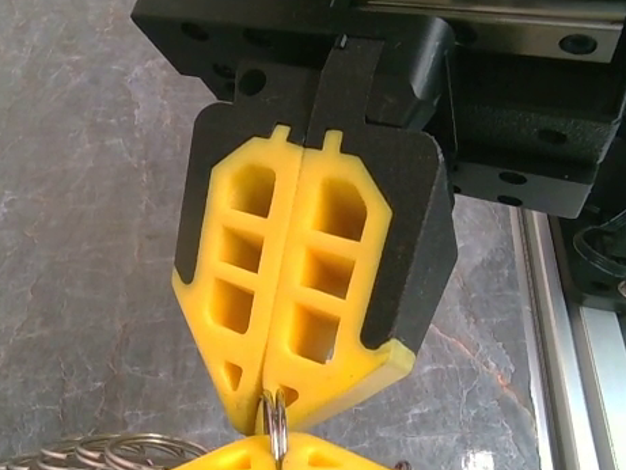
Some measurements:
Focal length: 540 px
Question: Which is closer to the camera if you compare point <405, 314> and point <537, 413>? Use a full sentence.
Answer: Between point <405, 314> and point <537, 413>, the one more in the foreground is point <405, 314>.

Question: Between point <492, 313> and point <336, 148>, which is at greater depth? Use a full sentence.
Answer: Of the two, point <492, 313> and point <336, 148>, the farther is point <492, 313>.

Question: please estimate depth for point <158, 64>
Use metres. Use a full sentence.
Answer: From where the picture was taken, point <158, 64> is about 0.470 m away.

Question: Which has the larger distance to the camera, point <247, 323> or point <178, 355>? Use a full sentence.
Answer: Checking point <247, 323> against point <178, 355>, the farther from the camera turns out to be point <178, 355>.

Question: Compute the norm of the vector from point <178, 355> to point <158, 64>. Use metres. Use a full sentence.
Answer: The estimated distance from point <158, 64> to point <178, 355> is 0.297 m.

